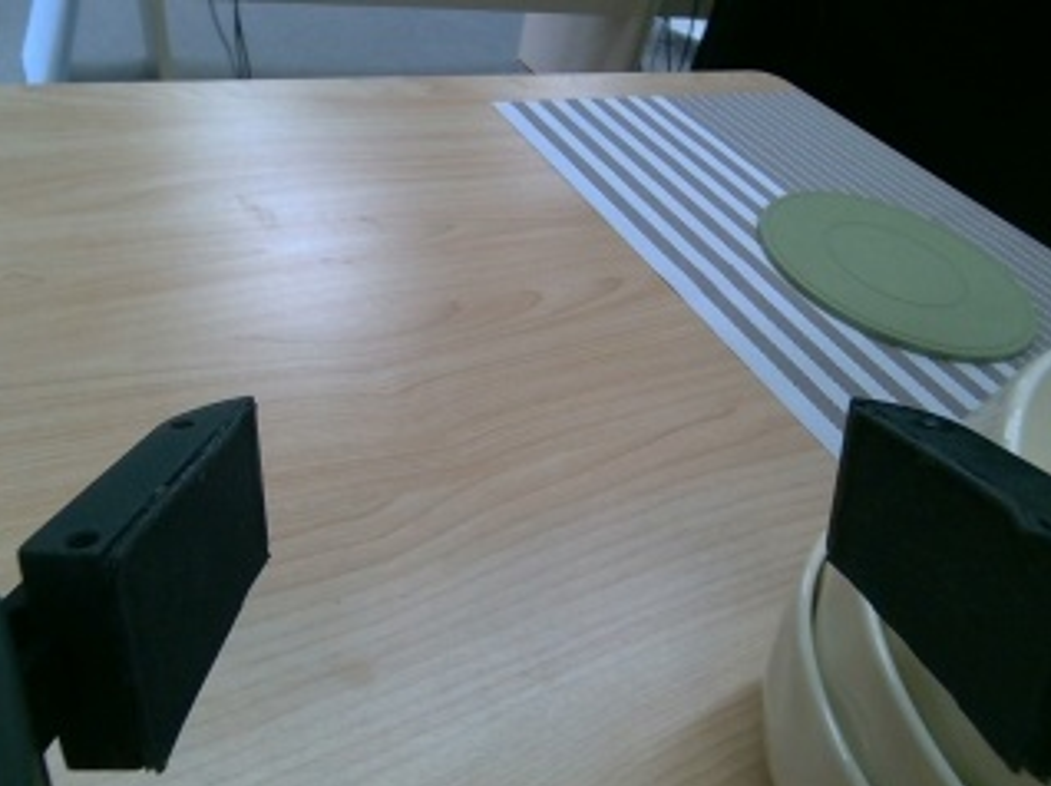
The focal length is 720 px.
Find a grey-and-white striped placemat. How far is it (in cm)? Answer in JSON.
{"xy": [679, 163], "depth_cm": 47.4}
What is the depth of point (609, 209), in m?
0.415
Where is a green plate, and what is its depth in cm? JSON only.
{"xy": [874, 259], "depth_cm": 41.8}
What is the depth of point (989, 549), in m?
0.070
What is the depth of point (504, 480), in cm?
26.2
